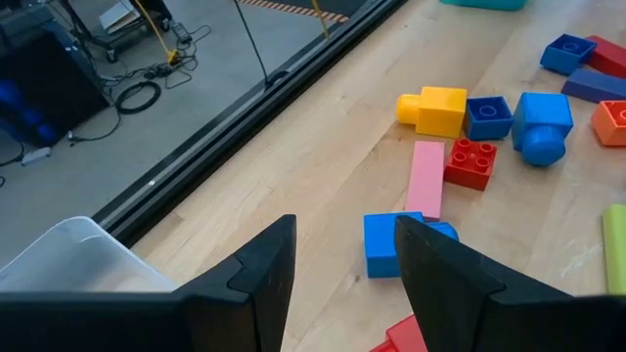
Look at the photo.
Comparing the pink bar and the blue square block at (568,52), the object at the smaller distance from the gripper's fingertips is the pink bar.
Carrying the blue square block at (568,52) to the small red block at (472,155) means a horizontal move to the left in the frame.
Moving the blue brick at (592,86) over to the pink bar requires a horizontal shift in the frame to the left.
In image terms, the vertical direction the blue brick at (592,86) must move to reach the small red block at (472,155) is down.
